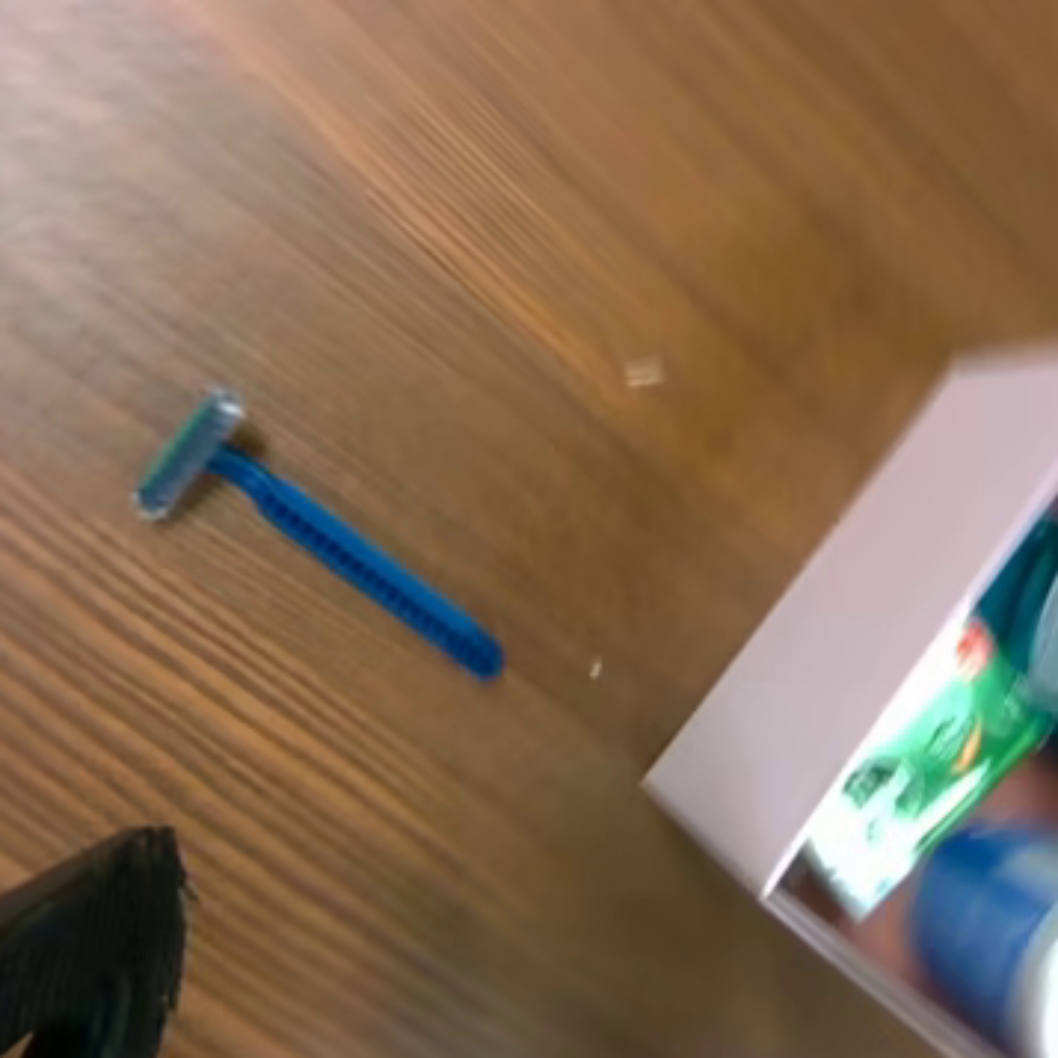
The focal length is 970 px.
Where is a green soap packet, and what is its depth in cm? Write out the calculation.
Pixel: (929, 769)
Edges: (819, 868), (1016, 671)
Size in the image = sqrt((1016 - 819)**2 + (868 - 671)**2) = 279 px
True size ~ 9.0 cm
Depth = focal length * true size / size in the image = 970 * 9.0 / 279 = 31.3 cm
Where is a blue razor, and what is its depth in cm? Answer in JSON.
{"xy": [197, 454], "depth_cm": 27.1}
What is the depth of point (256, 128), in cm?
27.6
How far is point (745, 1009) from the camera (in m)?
0.345
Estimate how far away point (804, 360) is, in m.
0.339
